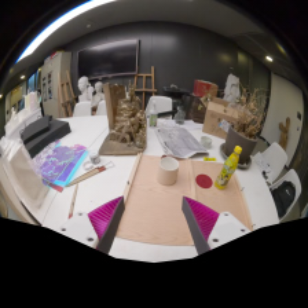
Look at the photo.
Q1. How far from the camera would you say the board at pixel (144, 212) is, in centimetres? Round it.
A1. Approximately 41 cm.

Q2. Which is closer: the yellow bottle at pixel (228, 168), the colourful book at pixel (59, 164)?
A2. The yellow bottle.

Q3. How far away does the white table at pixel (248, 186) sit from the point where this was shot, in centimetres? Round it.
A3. Approximately 50 cm.

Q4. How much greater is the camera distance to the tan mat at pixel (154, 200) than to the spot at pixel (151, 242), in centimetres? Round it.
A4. Approximately 14 cm.

